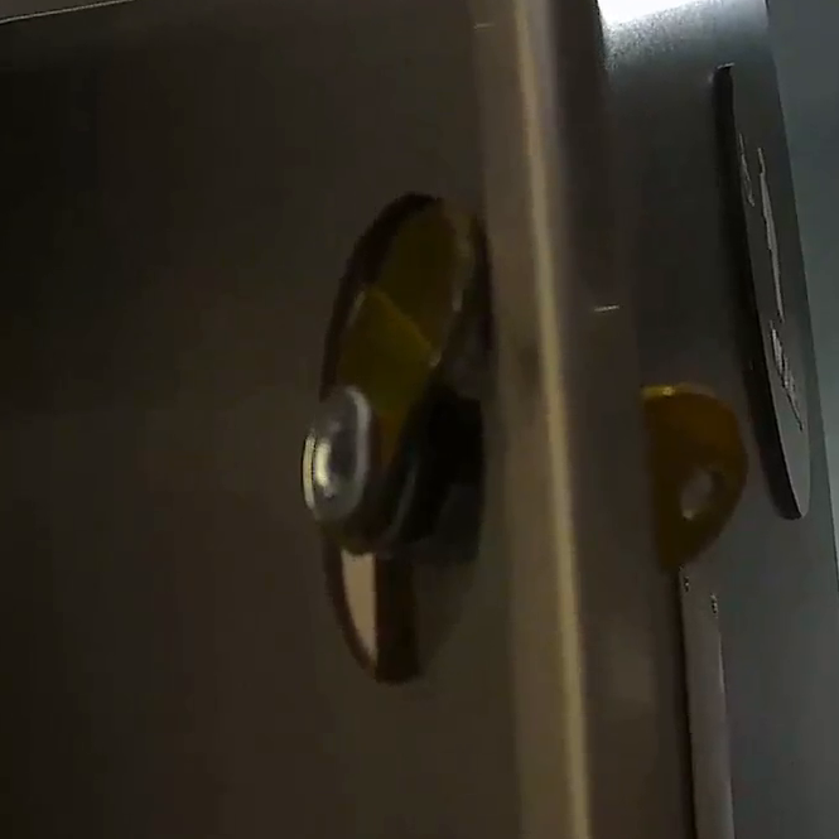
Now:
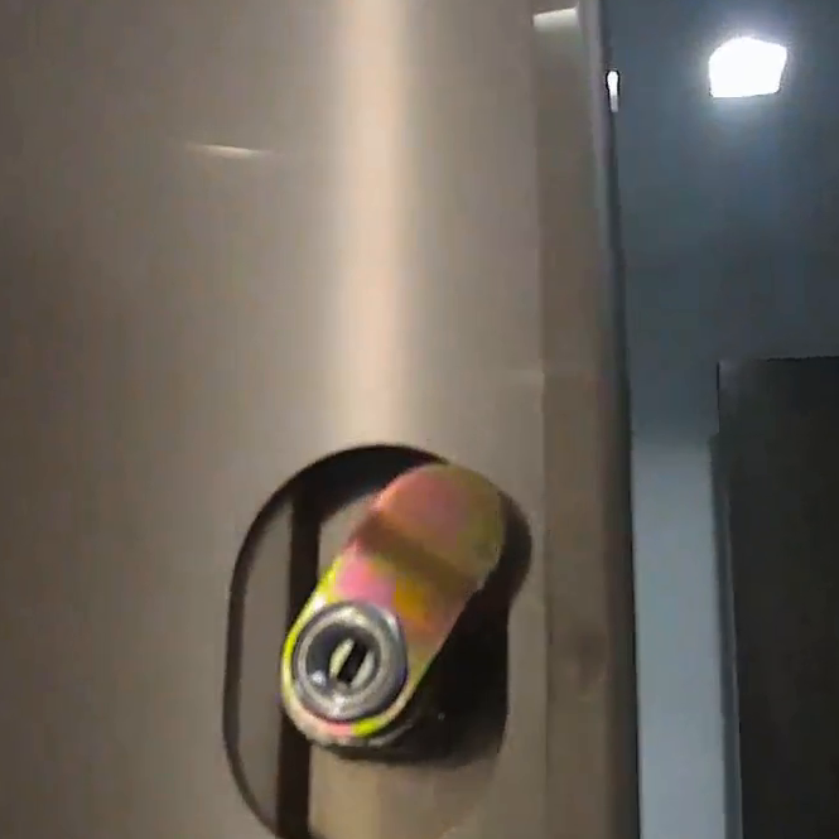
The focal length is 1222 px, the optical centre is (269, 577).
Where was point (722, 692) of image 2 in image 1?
out of view
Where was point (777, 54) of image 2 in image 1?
out of view
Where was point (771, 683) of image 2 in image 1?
out of view
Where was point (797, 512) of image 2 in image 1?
out of view
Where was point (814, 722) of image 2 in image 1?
out of view
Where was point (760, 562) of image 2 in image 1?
out of view
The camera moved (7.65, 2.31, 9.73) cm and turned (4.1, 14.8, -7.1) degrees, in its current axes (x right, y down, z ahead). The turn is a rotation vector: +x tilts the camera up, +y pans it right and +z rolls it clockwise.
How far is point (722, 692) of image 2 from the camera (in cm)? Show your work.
Same point in image 1: out of view, so can't triangulate
Depth ≈ 268.7 cm
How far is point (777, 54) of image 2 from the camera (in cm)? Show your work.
Same point in image 1: out of view, so can't triangulate
Depth ≈ 216.2 cm
